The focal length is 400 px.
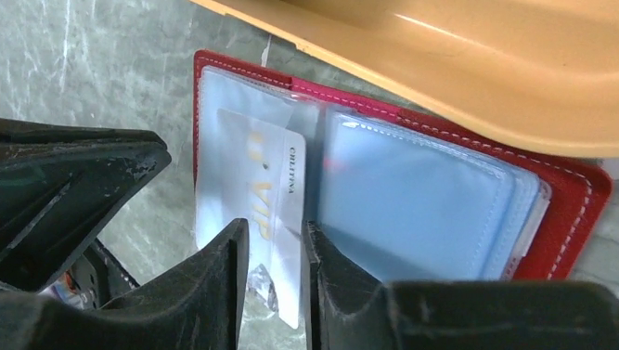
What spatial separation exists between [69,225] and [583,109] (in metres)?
0.179

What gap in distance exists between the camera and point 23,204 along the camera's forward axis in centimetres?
14.9

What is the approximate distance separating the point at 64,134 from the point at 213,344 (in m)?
0.116

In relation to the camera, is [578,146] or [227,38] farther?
[227,38]

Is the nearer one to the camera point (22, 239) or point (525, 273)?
point (525, 273)

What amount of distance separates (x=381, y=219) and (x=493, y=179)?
0.038m

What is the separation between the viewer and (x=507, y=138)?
2.79 inches

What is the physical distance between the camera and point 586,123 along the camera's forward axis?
7.0 cm

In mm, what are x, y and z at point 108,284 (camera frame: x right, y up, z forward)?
(-176, -96, 340)

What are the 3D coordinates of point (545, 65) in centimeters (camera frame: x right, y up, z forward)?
(5.6, 2.6, 9.8)

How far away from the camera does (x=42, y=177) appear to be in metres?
0.147

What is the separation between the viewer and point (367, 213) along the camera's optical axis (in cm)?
13.6

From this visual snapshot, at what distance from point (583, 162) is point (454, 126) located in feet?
0.105

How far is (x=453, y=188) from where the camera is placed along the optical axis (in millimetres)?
115

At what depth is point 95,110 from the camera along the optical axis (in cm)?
26.7

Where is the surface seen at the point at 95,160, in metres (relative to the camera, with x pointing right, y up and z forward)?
(-0.086, 0.006, 0.157)

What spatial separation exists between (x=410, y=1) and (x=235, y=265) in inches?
3.53

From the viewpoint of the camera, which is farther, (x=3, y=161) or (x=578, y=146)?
(x=3, y=161)

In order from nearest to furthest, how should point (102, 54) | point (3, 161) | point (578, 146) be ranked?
point (578, 146), point (3, 161), point (102, 54)

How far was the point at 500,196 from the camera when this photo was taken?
10.7 centimetres

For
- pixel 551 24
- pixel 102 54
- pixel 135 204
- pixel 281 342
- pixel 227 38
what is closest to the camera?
pixel 551 24

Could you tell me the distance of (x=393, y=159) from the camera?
0.125 m

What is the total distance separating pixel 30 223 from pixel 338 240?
118 mm
